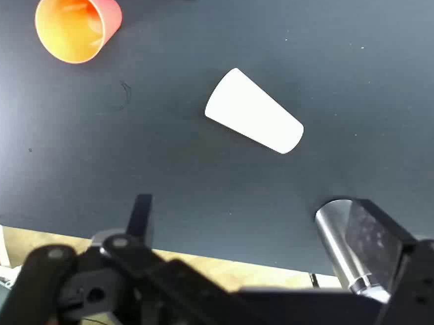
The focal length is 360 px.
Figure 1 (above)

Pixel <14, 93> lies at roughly 644 mm from the camera.
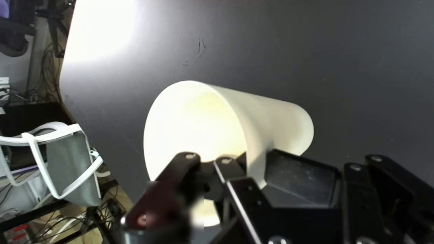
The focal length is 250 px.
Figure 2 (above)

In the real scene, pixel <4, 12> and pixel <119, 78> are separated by 1547 mm, point to point.
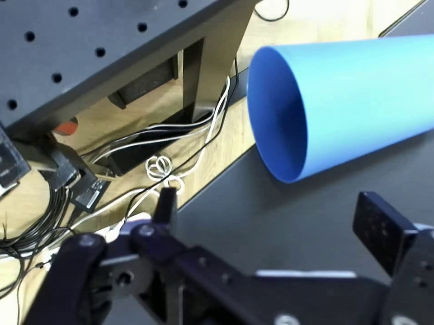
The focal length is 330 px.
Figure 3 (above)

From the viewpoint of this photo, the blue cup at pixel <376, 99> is 187 mm away.
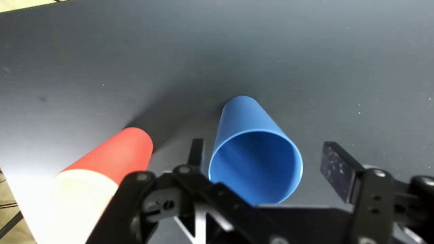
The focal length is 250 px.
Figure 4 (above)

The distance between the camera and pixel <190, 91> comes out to 364 mm.
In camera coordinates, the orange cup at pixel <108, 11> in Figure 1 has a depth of 503 mm.
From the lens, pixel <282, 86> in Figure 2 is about 298 mm away.
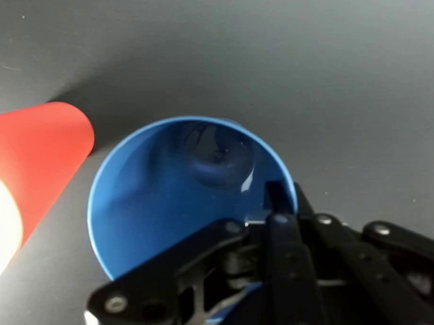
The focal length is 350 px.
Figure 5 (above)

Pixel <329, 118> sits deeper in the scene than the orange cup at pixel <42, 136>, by 76 mm.
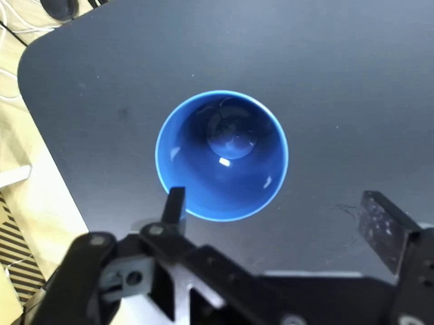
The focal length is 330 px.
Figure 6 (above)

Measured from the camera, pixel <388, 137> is 376 mm away.
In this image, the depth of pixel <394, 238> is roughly 132 mm.
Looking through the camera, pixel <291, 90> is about 376 mm away.
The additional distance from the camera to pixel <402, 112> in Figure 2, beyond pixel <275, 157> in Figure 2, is 88 mm.
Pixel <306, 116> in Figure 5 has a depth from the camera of 314 mm.
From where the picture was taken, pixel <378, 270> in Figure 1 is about 141 mm away.
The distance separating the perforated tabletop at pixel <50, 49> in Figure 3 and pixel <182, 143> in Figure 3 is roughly 814 mm.
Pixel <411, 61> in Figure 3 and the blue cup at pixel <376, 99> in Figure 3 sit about 36 mm from each other.
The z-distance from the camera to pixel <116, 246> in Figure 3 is 113 mm.
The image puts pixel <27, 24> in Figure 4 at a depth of 337 mm.
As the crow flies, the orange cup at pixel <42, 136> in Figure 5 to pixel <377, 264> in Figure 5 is 220 mm.
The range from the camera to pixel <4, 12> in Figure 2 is 1454 mm.
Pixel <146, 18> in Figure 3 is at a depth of 204 mm.
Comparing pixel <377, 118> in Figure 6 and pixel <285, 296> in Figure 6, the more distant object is pixel <377, 118> in Figure 6.
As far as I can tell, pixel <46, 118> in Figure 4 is 379 mm from the camera.
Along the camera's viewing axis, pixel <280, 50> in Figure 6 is 369 mm out.
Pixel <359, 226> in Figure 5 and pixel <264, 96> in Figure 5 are 168 mm apart.
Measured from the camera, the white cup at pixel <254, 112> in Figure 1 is 628 mm away.
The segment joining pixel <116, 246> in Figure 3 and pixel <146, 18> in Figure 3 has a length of 149 mm.
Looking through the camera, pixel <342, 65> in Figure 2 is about 258 mm away.
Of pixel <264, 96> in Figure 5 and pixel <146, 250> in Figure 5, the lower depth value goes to pixel <146, 250> in Figure 5.
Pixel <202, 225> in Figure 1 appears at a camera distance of 774 mm.
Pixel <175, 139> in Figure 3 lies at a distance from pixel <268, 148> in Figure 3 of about 766 mm.
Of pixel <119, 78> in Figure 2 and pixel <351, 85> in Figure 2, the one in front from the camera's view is pixel <351, 85> in Figure 2.
